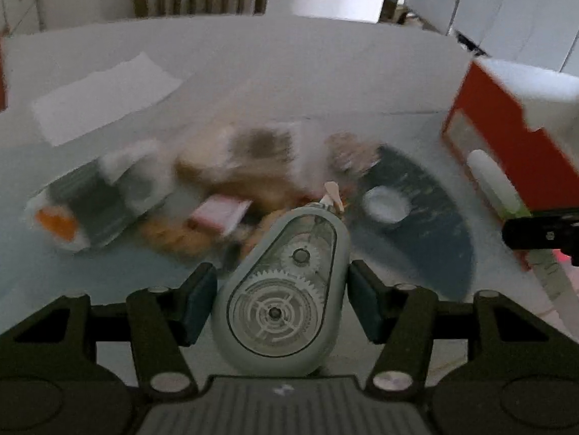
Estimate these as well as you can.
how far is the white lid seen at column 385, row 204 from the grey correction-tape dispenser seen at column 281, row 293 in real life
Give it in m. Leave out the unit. 0.207
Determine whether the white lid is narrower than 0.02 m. Nope.
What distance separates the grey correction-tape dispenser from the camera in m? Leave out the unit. 0.143
